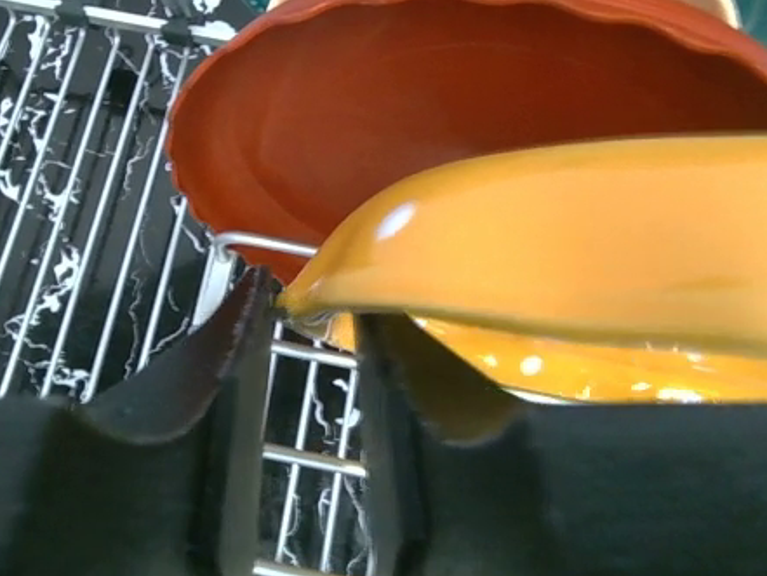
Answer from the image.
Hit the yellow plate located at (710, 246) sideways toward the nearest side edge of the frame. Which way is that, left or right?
right
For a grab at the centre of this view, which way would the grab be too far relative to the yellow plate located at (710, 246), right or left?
left
